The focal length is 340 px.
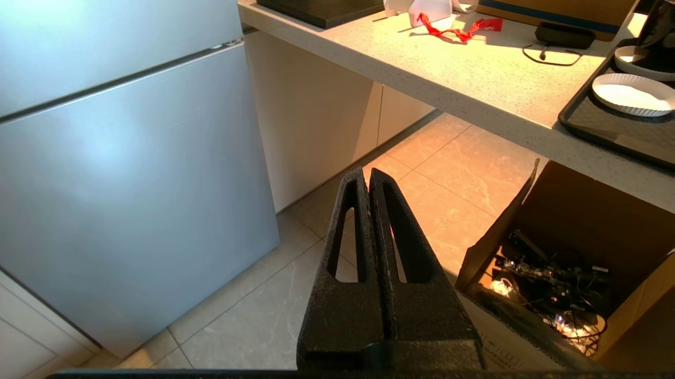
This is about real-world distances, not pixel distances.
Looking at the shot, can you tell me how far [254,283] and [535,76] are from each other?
3.426 ft

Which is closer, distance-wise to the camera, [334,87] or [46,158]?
[46,158]

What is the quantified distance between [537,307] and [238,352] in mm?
980

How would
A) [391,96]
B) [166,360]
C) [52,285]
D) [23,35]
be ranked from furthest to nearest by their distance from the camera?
[391,96], [166,360], [52,285], [23,35]

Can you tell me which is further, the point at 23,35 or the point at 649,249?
the point at 649,249

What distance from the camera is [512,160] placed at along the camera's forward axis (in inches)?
64.74

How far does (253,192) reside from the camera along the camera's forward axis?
1.046m

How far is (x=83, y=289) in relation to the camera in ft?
2.635

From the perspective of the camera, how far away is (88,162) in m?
0.659

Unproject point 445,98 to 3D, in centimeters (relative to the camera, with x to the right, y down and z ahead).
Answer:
(16.5, -14.2, 52.2)

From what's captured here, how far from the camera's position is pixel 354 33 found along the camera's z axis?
2.177ft

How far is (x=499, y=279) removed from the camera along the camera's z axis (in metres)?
1.176

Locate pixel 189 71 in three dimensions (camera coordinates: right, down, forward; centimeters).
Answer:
(-32.2, -25.6, 72.3)

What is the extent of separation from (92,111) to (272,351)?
31.76 inches

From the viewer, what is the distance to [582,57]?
1.928 ft

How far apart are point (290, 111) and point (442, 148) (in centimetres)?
93.0

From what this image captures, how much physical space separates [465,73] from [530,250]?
840 mm

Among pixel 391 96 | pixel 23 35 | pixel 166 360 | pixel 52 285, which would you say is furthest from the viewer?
pixel 391 96

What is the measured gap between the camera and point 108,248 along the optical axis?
0.792 m

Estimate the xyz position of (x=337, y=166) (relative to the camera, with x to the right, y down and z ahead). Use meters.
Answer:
(-0.007, -0.102, 1.437)

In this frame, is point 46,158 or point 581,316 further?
point 581,316

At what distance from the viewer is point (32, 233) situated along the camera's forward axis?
66.2cm

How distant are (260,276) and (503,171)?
1.189 meters
